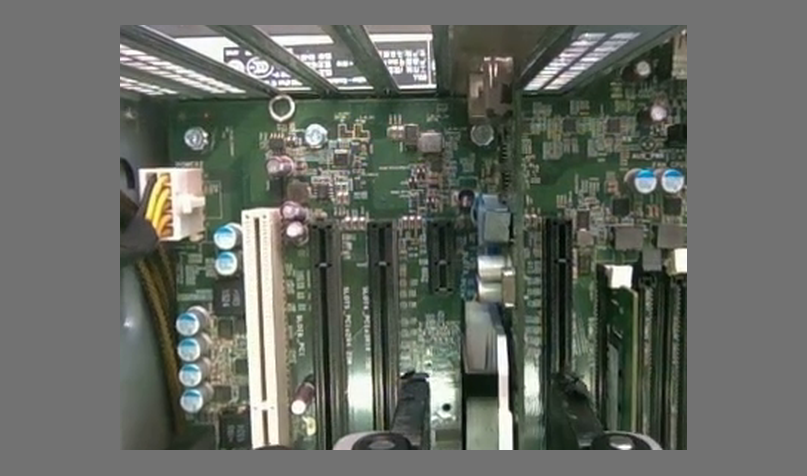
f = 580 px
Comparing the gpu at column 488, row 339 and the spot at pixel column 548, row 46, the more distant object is the gpu at column 488, row 339.
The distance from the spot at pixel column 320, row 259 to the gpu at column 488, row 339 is 84 millimeters.
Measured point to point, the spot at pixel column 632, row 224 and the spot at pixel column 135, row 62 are 161 millimeters apart.
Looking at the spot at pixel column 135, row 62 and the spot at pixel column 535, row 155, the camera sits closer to the spot at pixel column 135, row 62.
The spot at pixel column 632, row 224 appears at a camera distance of 202 millimeters.
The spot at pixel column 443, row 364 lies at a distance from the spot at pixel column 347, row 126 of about 92 millimeters.
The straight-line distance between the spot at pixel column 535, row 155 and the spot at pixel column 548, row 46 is 86 millimeters.
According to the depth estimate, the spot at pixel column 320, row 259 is 208 millimeters from the camera.
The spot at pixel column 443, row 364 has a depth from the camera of 212 millimeters.
